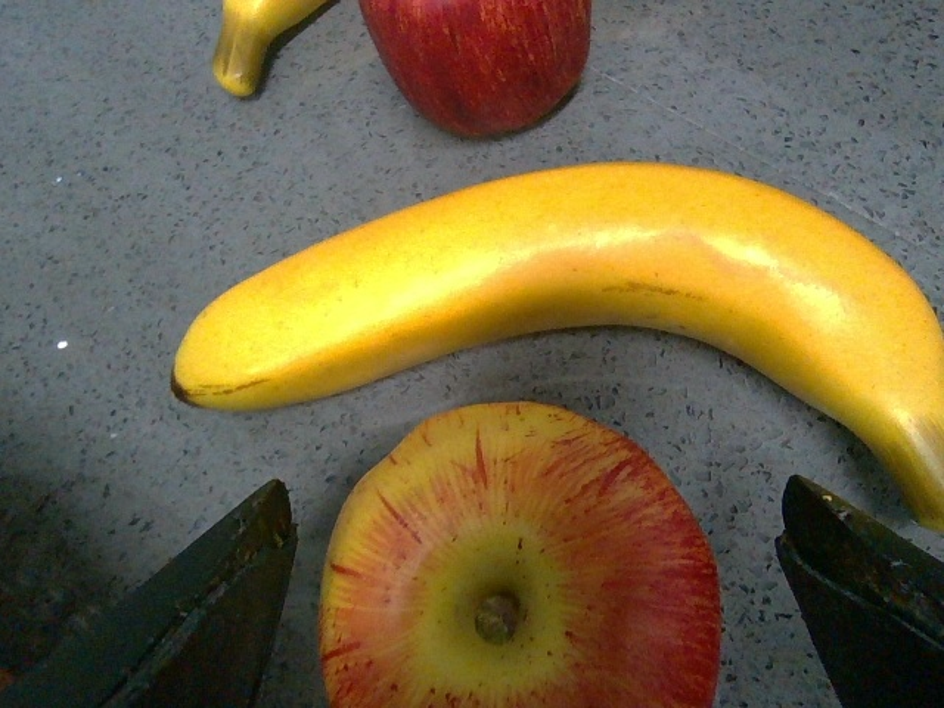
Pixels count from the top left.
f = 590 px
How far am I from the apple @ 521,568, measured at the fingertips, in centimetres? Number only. 1.7
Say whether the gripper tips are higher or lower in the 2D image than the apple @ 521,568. higher
